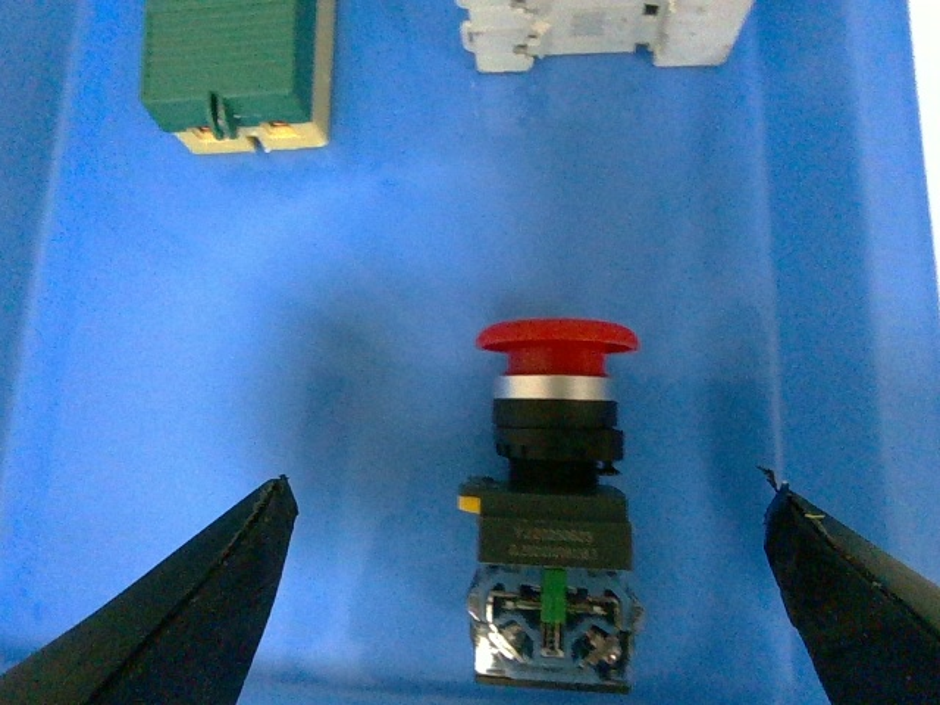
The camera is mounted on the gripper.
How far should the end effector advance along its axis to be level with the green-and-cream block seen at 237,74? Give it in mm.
100 mm ahead.
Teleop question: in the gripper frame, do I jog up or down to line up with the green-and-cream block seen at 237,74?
Move the gripper up.
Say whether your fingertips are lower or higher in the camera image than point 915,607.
The fingertips are higher in the camera image.
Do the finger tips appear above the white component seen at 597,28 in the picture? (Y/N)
N.
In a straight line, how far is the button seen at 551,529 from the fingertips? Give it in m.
0.029 m from the fingertips.
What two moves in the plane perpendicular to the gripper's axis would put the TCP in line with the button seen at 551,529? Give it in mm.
Aligning the claw with the button seen at 551,529 in the tool frame takes 9 mm to the right and 24 mm down.
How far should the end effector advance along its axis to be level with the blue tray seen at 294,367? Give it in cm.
I'd say 7.4 cm.
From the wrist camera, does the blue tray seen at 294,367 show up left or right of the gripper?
Left, as far as I can tell.
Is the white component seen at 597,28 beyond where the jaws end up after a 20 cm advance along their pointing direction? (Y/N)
N
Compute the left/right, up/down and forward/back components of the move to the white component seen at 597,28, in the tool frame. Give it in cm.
It's 2.9 cm to the right, 6.8 cm up and 12.1 cm forward.
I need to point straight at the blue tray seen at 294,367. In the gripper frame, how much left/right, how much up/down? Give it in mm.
The in-plane displacement from the gripper axis to the blue tray seen at 294,367 amounts to 61 mm to the left and 20 mm down.
